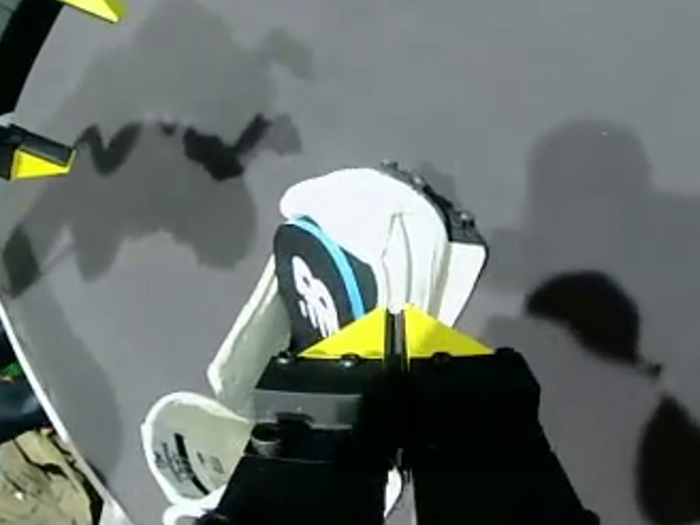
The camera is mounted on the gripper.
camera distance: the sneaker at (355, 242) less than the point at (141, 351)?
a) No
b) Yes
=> b) Yes
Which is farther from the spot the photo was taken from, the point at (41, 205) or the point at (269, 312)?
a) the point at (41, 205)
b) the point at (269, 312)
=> a) the point at (41, 205)
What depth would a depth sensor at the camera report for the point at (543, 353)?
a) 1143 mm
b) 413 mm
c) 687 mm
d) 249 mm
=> d) 249 mm
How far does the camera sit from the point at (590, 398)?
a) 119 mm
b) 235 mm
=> b) 235 mm
